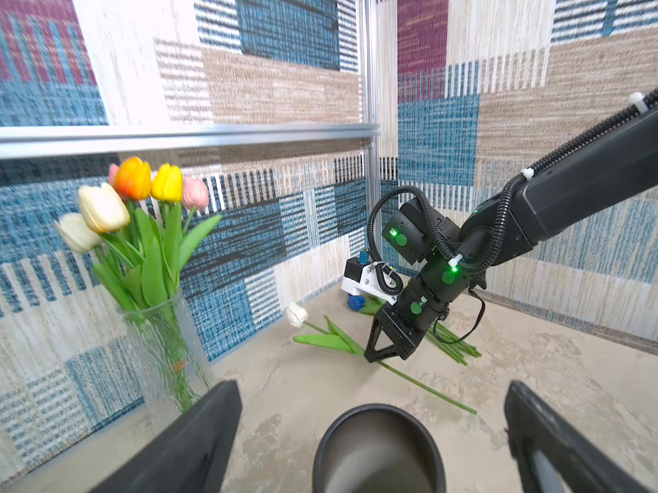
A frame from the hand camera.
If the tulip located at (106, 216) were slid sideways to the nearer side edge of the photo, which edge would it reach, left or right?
Left
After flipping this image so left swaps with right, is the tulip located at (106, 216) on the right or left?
Right
